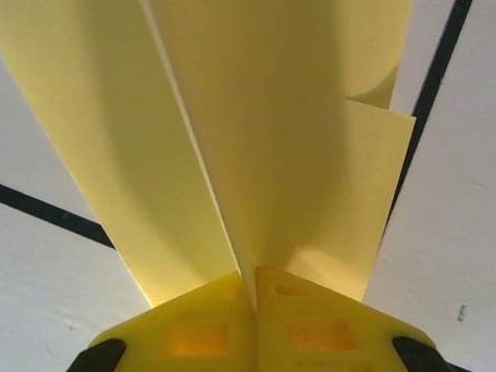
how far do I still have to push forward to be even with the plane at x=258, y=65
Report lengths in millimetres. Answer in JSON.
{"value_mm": 23}
